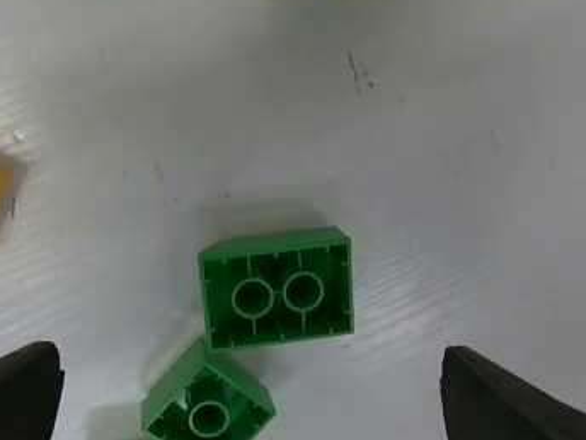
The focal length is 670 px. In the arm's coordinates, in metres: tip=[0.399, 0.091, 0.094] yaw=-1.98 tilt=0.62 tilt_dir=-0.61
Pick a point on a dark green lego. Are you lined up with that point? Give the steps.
Dark green lego: at (276, 289)
Going straight down, the gripper lands at: (229, 286)
Offset right in the image ≈ 0.015 m
Offset up in the image ≈ -0.002 m
Image right, in the arm's axes = (cos(yaw), sin(yaw)) = (cos(-1.98), sin(-1.98)) = (-0.398, -0.917)
Image up, in the arm's axes = (-sin(yaw), cos(yaw)) = (0.917, -0.398)
Move = offset right × image right + offset up × image up = 0.015 × (-0.398, -0.917) + (-0.002) × (0.917, -0.398) = (-0.008, -0.013) m
New position = tip + move = (0.399, 0.091) + (-0.008, -0.013) = (0.391, 0.078) m
Distance to move = √((-0.008)² + (-0.013)²) = 0.015 m
Lined up (within 0.02 m)? 0.015 < 0.02, so yes
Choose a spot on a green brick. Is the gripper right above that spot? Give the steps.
Green brick: at (208, 406)
Going straight down, the gripper lands at: (229, 286)
Offset right in the image ≈ -0.007 m
Offset up in the image ≈ -0.044 m
Image right, in the arm's axes = (cos(yaw), sin(yaw)) = (cos(-1.98), sin(-1.98)) = (-0.398, -0.917)
Image up, in the arm's axes = (-sin(yaw), cos(yaw)) = (0.917, -0.398)
Move = offset right × image right + offset up × image up = -0.007 × (-0.398, -0.917) + (-0.044) × (0.917, -0.398) = (-0.038, 0.024) m
New position = tip + move = (0.399, 0.091) + (-0.038, 0.024) = (0.361, 0.115) m
Distance to move = √((-0.038)² + 0.024²) = 0.045 m
Lined up (within 0.02 m)? 0.045 ≥ 0.02, so no
